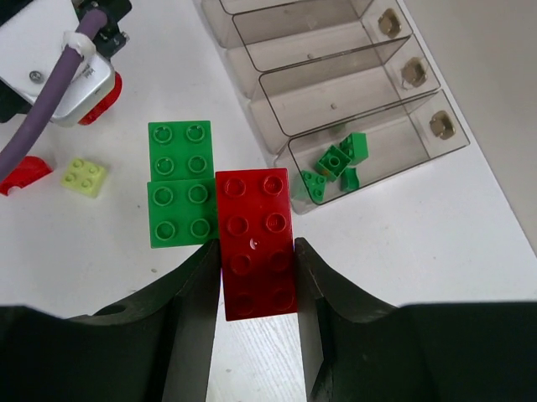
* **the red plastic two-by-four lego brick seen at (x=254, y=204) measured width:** 3.0cm
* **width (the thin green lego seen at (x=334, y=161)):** 3.1cm
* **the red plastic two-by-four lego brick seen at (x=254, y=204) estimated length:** 6.2cm
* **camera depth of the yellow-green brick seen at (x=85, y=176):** 33.0cm
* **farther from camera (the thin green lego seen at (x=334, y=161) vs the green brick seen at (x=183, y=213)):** the thin green lego
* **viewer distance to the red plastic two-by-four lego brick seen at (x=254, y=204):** 14.2cm
